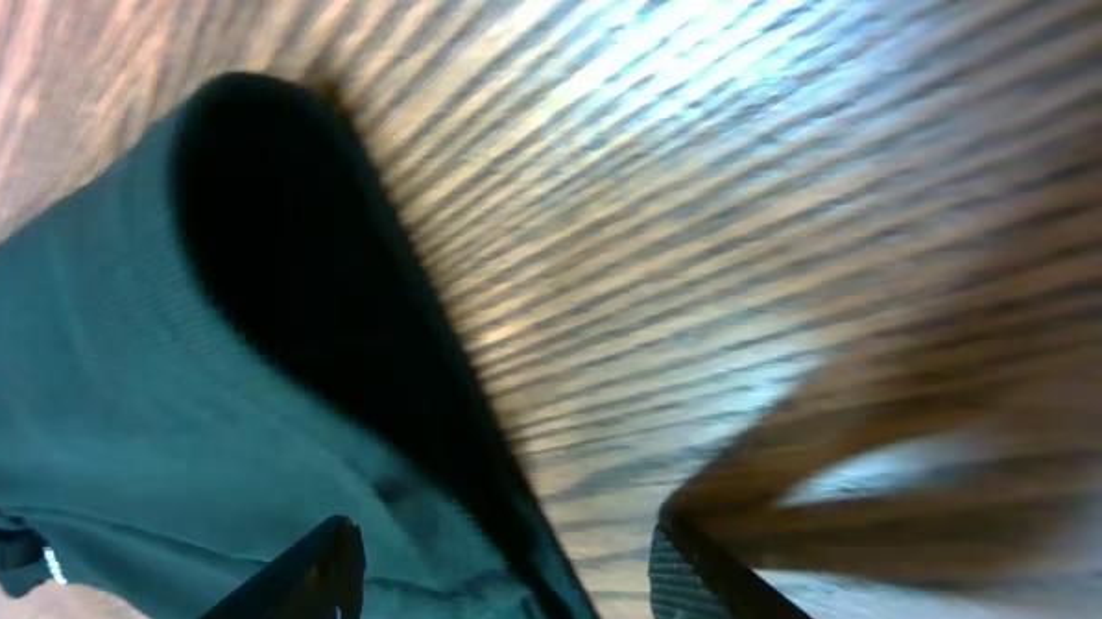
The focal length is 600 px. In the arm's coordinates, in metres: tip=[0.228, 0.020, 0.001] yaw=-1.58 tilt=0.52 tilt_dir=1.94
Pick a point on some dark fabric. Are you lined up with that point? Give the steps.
Dark fabric: pixel (202, 388)
Where the gripper would land: (546, 484)
Error right in the picture ≈ -0.068 m
Error up in the picture ≈ 0.006 m
Picture right, in the arm's axes = (cos(yaw), sin(yaw)) = (cos(-1.58), sin(-1.58)) = (-0.009, -1.000)
Picture up, in the arm's axes = (-sin(yaw), cos(yaw)) = (1.000, -0.009)
Move = error right × picture right + error up × picture up = -0.068 × (-0.009, -1.000) + 0.006 × (1.000, -0.009) = (0.007, 0.068) m
Target = tip + move = (0.228, 0.020) + (0.007, 0.068) = (0.235, 0.088) m
Length of the move = √(0.007² + 0.068²) = 0.068 m
Lined up (within 0.02 m)? 0.068 ≥ 0.02, so no
